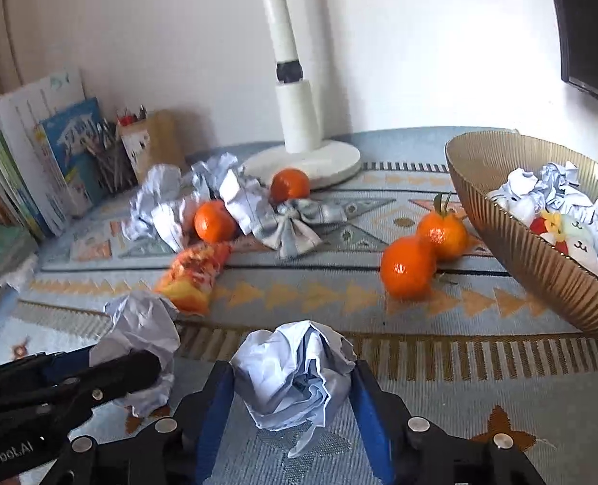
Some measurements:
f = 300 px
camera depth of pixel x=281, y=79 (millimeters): 342
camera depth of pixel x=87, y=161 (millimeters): 443
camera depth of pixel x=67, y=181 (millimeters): 408
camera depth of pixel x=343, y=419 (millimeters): 122
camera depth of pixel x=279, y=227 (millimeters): 248
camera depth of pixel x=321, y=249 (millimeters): 235
